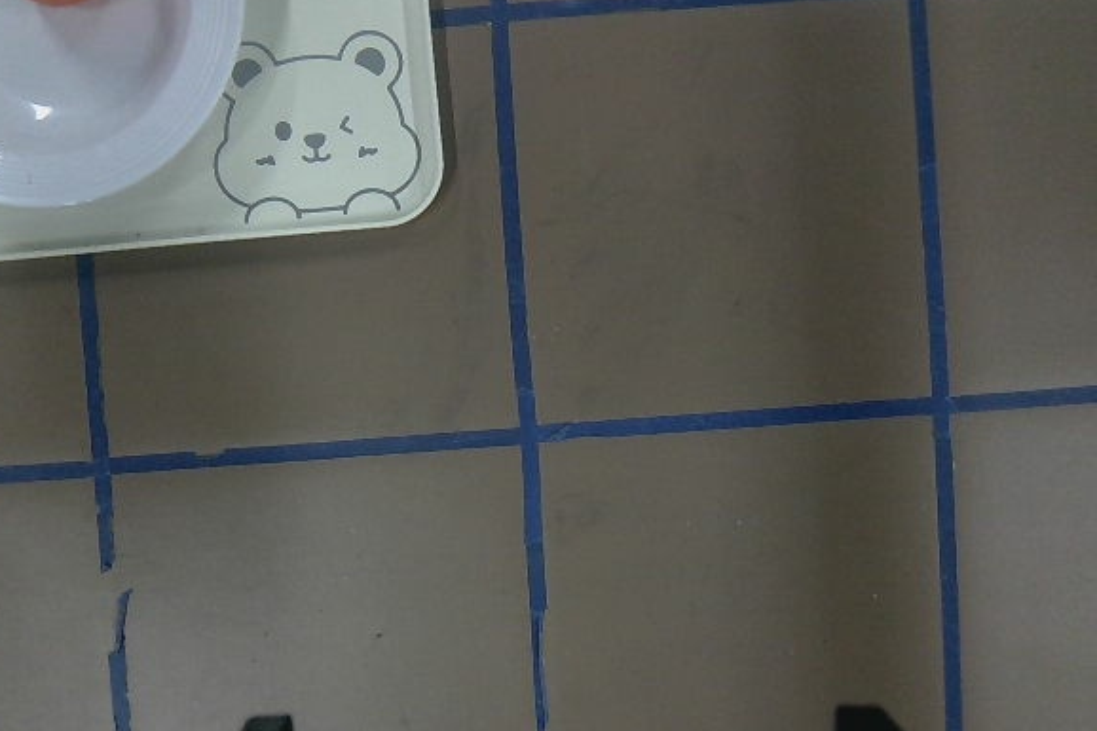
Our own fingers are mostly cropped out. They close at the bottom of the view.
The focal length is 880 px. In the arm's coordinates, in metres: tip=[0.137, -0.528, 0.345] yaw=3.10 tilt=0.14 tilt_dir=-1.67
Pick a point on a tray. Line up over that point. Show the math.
Tray: at (319, 141)
Spot straight below the gripper: (514, 530)
Error right in the image ≈ -0.103 m
Error up in the image ≈ 0.222 m
Image right, in the arm's axes = (cos(yaw), sin(yaw)) = (cos(3.10), sin(3.10)) = (-0.999, 0.042)
Image up, in the arm's axes = (-sin(yaw), cos(yaw)) = (-0.042, -0.999)
Move = error right × image right + error up × image up = -0.103 × (-0.999, 0.042) + 0.222 × (-0.042, -0.999) = (0.094, -0.226) m
Goal = tip + move = (0.137, -0.528) + (0.094, -0.226) = (0.231, -0.754) m
Length of the move = √(0.094² + (-0.226)²) = 0.245 m
Lined up before moving (within 0.02 m)? 0.245 ≥ 0.02, so no
